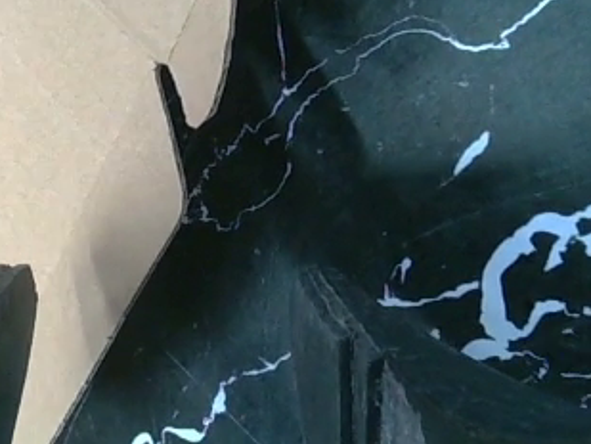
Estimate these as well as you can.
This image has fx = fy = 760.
What's the z-distance of the point at x=75, y=96 from the camera?
A. 158 millimetres
B. 229 millimetres
Answer: A. 158 millimetres
Of the two, the point at x=207, y=2 and the point at x=255, y=286, which is closest to the camera?
A. the point at x=207, y=2
B. the point at x=255, y=286
Answer: A. the point at x=207, y=2
Find the distance between the point at x=6, y=117 and the camera.
A. 175 millimetres
B. 112 millimetres
Answer: A. 175 millimetres
What's the straight distance from the point at x=255, y=286 over to the point at x=207, y=2?
A. 53 millimetres
B. 76 millimetres
Answer: B. 76 millimetres
Find the depth of the point at x=310, y=257.
A. 94 millimetres
B. 51 millimetres
C. 173 millimetres
D. 27 millimetres
Answer: C. 173 millimetres
What distance separates the point at x=69, y=351 from the camera?
A. 168 millimetres
B. 238 millimetres
Answer: A. 168 millimetres
Depth reading at the point at x=268, y=249?
A. 308 millimetres
B. 180 millimetres
Answer: B. 180 millimetres
